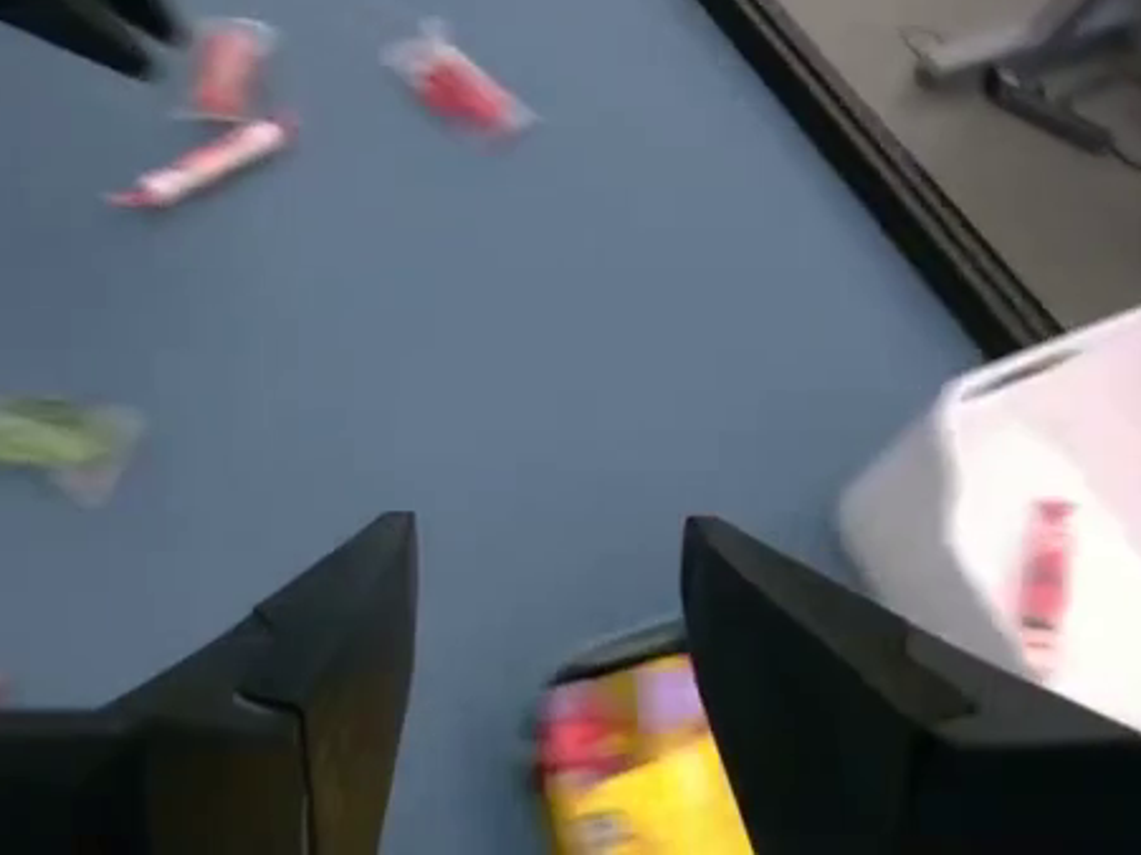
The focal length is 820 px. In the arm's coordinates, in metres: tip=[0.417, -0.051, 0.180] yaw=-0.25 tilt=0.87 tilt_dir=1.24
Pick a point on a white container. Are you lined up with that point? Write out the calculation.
White container: pixel (1124, 421)
Spot straight below the gripper: (461, 728)
Gap right in the picture ≈ 0.265 m
Gap up in the picture ≈ 0.116 m
Picture right, in the arm's axes = (cos(yaw), sin(yaw)) = (cos(-0.25), sin(-0.25)) = (0.969, -0.247)
Picture up, in the arm's axes = (-sin(yaw), cos(yaw)) = (0.247, 0.969)
Move = gap right × picture right + gap up × picture up = 0.265 × (0.969, -0.247) + 0.116 × (0.247, 0.969) = (0.285, 0.047) m
Target = tip + move = (0.417, -0.051) + (0.285, 0.047) = (0.702, -0.004) m
Distance to move = √(0.285² + 0.047²) = 0.289 m
Lined up (within 0.02 m)? 0.289 ≥ 0.02, so no
